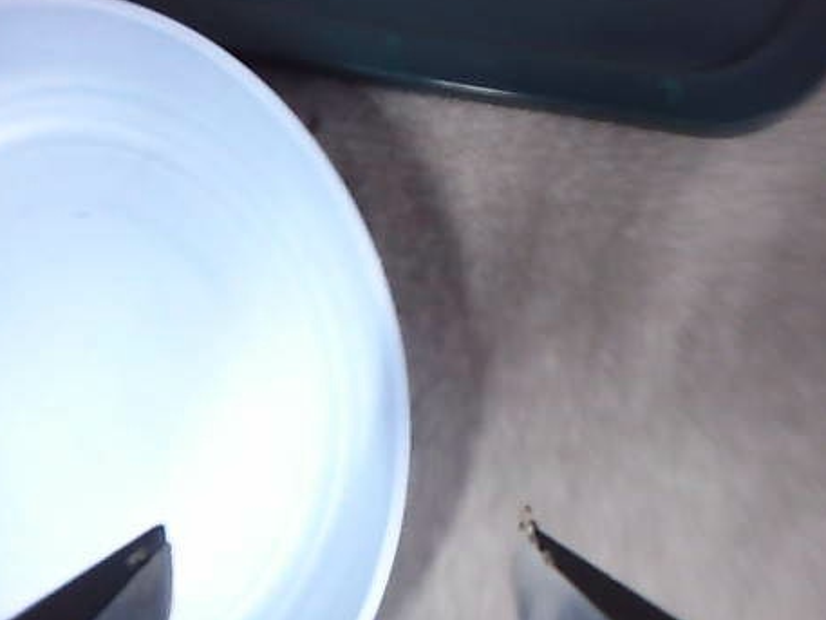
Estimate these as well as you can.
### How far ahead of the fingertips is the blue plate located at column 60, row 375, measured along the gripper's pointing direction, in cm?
10.0cm

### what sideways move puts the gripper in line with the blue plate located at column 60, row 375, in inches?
left: 3.0in

